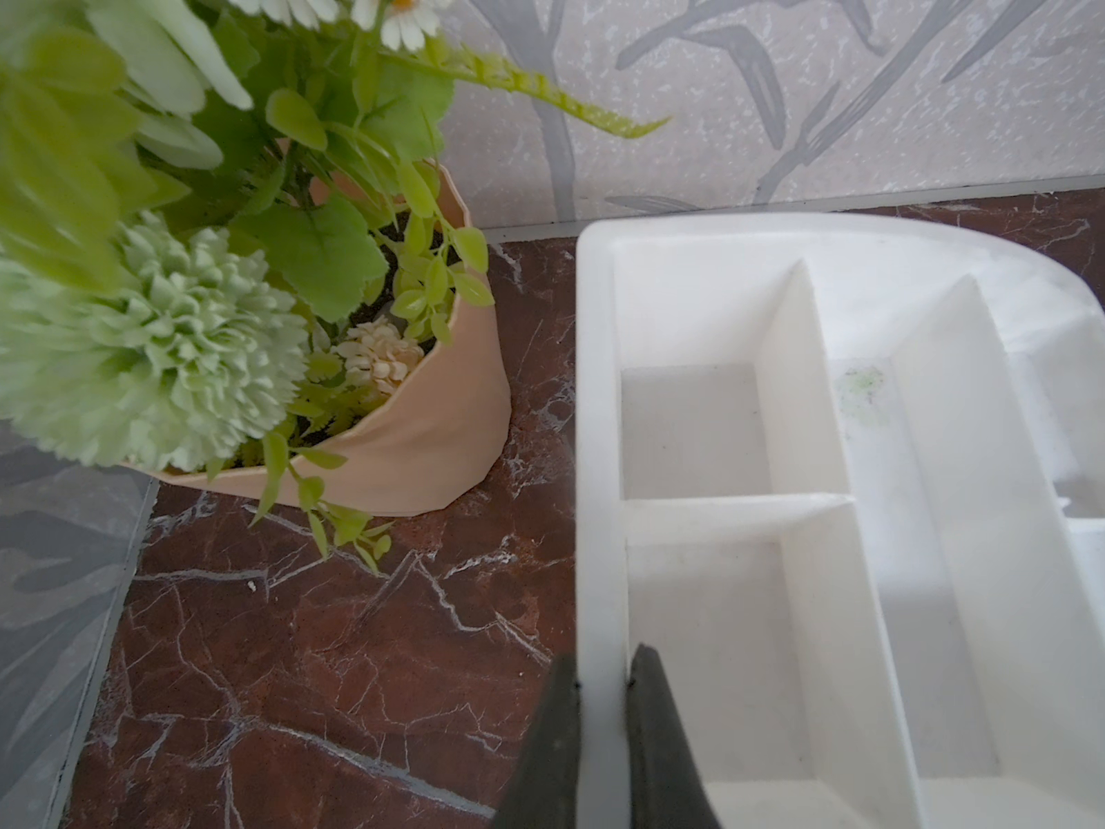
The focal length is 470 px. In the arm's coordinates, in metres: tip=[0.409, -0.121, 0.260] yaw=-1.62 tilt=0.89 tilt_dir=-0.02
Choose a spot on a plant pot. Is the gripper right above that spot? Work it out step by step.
Plant pot: pixel (420, 450)
Where the gripper would land: (609, 674)
Gap right in the picture ≈ -0.105 m
Gap up in the picture ≈ 0.089 m
Picture right, in the arm's axes = (cos(yaw), sin(yaw)) = (cos(-1.62), sin(-1.62)) = (-0.049, -0.999)
Picture up, in the arm's axes = (-sin(yaw), cos(yaw)) = (0.999, -0.049)
Move = gap right * picture right + gap up * picture up = -0.105 * (-0.049, -0.999) + 0.089 * (0.999, -0.049) = (0.094, 0.101) m
Goal = tip + move = (0.409, -0.121) + (0.094, 0.101) = (0.503, -0.020) m
Distance to move = sqrt(0.094^2 + 0.101^2) = 0.138 m
Lined up (within 0.02 m)? 0.138 >= 0.02, so no
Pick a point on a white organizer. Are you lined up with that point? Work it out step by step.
White organizer: pixel (894, 533)
Where the gripper would land: (609, 674)
Gap right in the picture ≈ 0.094 m
Gap up in the picture ≈ 0.036 m
Picture right, in the arm's axes = (cos(yaw), sin(yaw)) = (cos(-1.62), sin(-1.62)) = (-0.049, -0.999)
Picture up, in the arm's axes = (-sin(yaw), cos(yaw)) = (0.999, -0.049)
Move = gap right * picture right + gap up * picture up = 0.094 * (-0.049, -0.999) + 0.036 * (0.999, -0.049) = (0.031, -0.096) m
Goal = tip + move = (0.409, -0.121) + (0.031, -0.096) = (0.440, -0.217) m
Distance to move = sqrt(0.031^2 + (-0.096)^2) = 0.101 m
Lined up (within 0.02 m)? 0.101 >= 0.02, so no
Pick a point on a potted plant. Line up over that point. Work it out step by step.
Potted plant: pixel (222, 315)
Where the gripper would land: (609, 674)
Gap right in the picture ≈ -0.093 m
Gap up in the picture ≈ 0.072 m
Picture right, in the arm's axes = (cos(yaw), sin(yaw)) = (cos(-1.62), sin(-1.62)) = (-0.049, -0.999)
Picture up, in the arm's axes = (-sin(yaw), cos(yaw)) = (0.999, -0.049)
Move = gap right * picture right + gap up * picture up = -0.093 * (-0.049, -0.999) + 0.072 * (0.999, -0.049) = (0.076, 0.089) m
Goal = tip + move = (0.409, -0.121) + (0.076, 0.089) = (0.485, -0.032) m
Distance to move = sqrt(0.076^2 + 0.089^2) = 0.117 m
Already lined up (within 0.02 m)? 0.117 >= 0.02, so no
